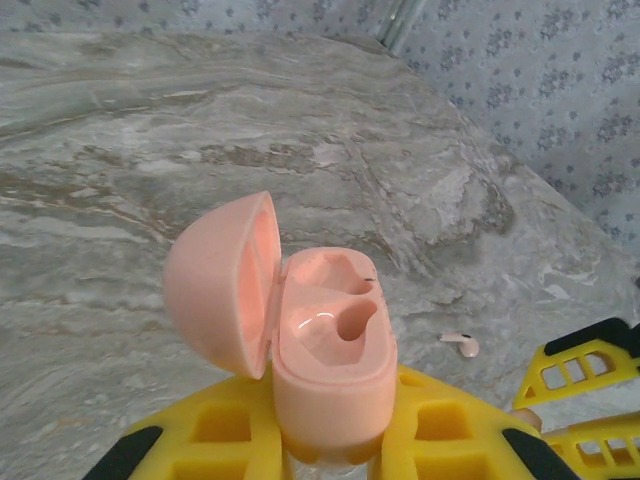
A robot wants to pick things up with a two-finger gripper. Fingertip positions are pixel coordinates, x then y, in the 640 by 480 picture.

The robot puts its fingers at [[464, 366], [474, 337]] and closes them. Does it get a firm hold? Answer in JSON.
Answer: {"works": true}

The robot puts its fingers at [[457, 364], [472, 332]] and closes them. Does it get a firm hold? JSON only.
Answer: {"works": true}

